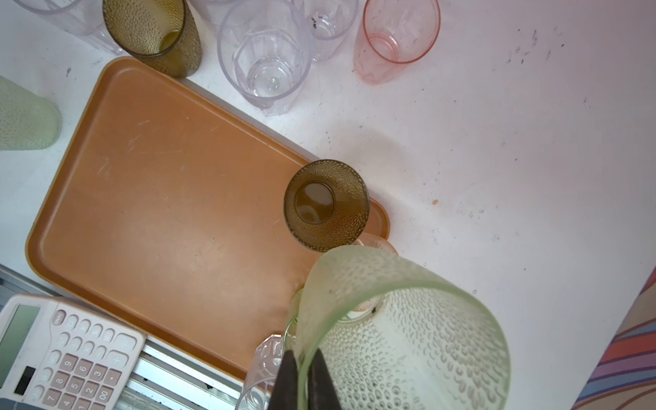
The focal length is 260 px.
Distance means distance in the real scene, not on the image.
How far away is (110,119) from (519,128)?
0.503m

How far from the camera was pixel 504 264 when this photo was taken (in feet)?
1.224

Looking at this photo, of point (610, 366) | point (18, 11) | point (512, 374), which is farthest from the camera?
point (610, 366)

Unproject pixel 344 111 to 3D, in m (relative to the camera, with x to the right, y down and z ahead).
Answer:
(0.018, -0.107, 0.332)

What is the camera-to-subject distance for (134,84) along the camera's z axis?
289mm

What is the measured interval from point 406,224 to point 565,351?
28.2 centimetres

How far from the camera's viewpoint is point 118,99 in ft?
0.940

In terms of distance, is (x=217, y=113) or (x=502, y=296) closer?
(x=217, y=113)

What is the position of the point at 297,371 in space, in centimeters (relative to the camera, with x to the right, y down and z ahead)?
(-1.0, 4.8, 7.9)

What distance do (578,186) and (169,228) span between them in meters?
0.526

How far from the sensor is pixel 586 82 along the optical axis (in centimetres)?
37.7

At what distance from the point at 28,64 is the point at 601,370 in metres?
0.830

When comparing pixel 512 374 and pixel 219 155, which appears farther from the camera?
pixel 512 374

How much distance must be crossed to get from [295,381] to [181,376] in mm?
344

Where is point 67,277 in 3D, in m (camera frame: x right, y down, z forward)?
(-0.320, 0.083, 0.285)

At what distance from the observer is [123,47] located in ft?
0.722

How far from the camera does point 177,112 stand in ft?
0.976

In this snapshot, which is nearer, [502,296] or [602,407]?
[502,296]

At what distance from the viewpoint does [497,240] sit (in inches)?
14.57

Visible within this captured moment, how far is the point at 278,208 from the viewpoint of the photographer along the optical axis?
32.1 centimetres

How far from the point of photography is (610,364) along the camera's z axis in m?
0.411

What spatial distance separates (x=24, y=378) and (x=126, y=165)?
0.845 feet

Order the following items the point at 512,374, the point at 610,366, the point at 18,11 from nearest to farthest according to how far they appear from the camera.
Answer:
the point at 18,11 < the point at 512,374 < the point at 610,366
